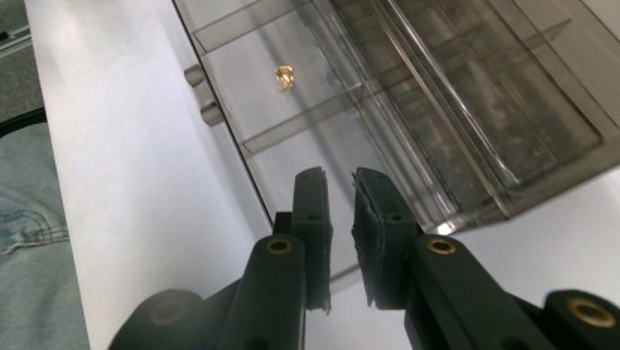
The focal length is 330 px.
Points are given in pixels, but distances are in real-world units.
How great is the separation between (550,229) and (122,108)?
12.66 inches

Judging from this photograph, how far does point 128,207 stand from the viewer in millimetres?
233

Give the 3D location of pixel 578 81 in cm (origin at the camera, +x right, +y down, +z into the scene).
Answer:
(18.6, -6.5, 22.3)

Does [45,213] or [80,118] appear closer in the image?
[80,118]

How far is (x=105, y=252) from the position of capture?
0.225 metres

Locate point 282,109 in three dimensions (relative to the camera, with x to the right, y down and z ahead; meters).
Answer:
(-0.021, -0.049, 0.246)

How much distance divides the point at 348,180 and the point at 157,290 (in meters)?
0.148

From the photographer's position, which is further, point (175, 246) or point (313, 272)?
point (175, 246)

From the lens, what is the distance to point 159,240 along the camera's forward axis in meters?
0.225

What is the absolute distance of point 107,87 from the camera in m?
0.263

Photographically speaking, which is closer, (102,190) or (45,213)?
(102,190)

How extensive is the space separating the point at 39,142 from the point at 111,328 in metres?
0.250

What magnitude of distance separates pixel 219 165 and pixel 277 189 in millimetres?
47

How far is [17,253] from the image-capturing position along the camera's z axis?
28.6 cm

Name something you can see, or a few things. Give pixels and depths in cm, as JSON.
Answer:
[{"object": "pulled-out drawer", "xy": [294, 108], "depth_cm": 24.6}]

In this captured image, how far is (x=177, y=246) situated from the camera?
0.732 ft

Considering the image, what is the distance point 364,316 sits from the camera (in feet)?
0.664

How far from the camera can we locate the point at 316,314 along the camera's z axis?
205 millimetres
